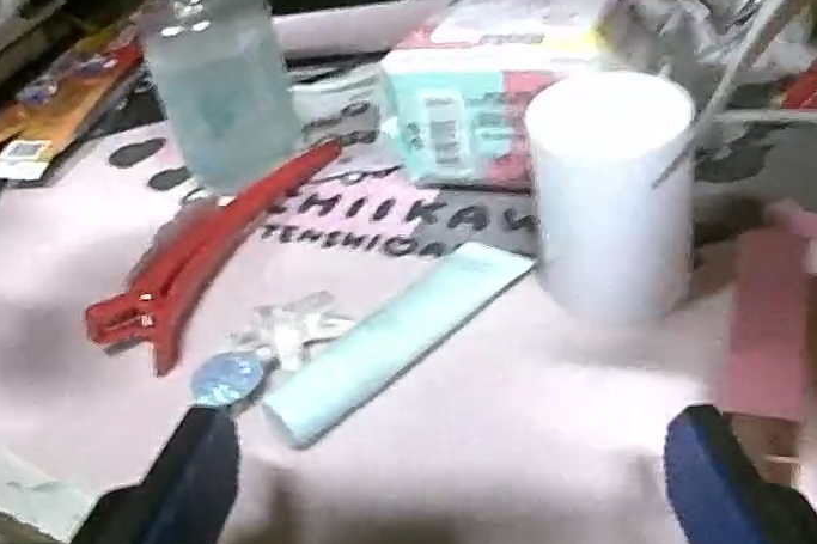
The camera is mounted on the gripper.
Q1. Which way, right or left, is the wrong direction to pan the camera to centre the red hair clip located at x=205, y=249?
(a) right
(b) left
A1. a

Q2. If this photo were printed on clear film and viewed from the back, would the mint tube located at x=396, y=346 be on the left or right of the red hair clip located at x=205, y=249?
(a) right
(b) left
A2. b

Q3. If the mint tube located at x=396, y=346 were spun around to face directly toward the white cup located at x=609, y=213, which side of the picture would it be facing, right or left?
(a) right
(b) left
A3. a

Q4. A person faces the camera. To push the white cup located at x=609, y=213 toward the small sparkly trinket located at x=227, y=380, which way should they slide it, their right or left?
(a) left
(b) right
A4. b

